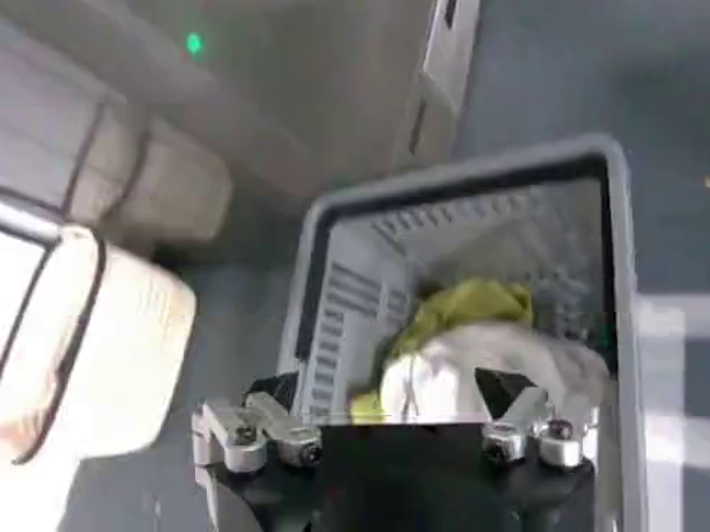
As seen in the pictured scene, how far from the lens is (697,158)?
41.0 cm

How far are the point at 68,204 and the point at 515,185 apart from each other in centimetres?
57.8

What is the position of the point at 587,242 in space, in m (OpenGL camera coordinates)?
(0.179, 0.018, -0.360)

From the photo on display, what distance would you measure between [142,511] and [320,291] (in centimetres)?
55.9

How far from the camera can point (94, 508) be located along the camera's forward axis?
0.810 metres

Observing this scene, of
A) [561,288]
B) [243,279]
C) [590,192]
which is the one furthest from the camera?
[243,279]

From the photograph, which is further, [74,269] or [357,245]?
[74,269]

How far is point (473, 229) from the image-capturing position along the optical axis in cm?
38.7

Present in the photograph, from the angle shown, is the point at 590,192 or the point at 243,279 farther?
the point at 243,279

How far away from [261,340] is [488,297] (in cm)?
37.6

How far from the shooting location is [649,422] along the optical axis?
14.18 inches

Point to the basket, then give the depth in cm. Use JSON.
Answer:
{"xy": [485, 164], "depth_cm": 32.5}

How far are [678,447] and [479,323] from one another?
0.174 m

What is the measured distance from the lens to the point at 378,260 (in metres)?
0.454

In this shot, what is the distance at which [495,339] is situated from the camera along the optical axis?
398mm

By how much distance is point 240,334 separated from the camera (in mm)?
728

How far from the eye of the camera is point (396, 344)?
17.78 inches

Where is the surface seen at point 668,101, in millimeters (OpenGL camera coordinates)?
(299, 157, -444)
